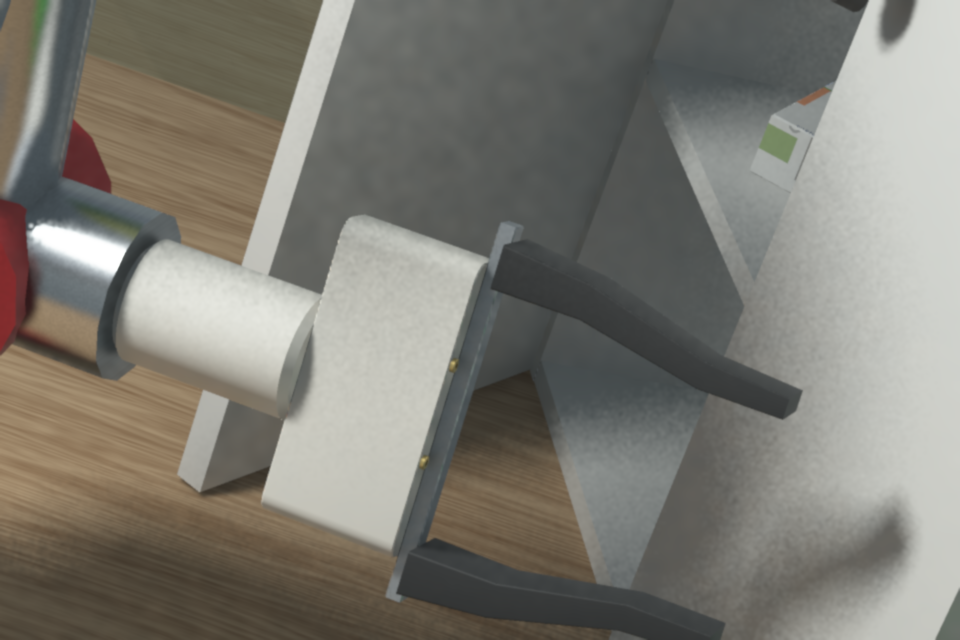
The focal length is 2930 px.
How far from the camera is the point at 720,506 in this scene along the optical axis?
1121 millimetres

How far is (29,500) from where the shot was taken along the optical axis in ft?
3.951

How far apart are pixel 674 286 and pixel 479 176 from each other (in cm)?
16.0

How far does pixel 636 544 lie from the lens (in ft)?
4.255

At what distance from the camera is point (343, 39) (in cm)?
114.1

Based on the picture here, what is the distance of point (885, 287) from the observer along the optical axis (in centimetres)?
101.3

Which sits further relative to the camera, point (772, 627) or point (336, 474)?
point (772, 627)

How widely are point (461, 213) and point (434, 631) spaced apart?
0.625 feet

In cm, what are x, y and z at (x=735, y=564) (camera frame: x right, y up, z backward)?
(9.6, -9.1, -109.6)

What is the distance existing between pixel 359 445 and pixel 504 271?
0.077 m

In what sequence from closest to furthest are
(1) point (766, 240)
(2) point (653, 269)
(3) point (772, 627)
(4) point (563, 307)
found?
(4) point (563, 307) → (3) point (772, 627) → (1) point (766, 240) → (2) point (653, 269)

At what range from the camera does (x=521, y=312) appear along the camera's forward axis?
138.1cm

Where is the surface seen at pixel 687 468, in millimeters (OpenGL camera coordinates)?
(82, -59, -1161)

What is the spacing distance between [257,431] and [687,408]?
25.6 centimetres

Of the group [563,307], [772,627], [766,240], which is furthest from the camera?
[766,240]

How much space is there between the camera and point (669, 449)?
54.25 inches

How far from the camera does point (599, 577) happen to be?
128.0 cm

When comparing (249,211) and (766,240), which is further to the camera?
(249,211)

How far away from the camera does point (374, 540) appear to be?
970mm

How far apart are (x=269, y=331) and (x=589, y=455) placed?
408 millimetres

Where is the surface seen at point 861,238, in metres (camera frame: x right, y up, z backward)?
(0.135, 0.029, -1.040)

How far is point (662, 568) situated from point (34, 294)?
1.019ft
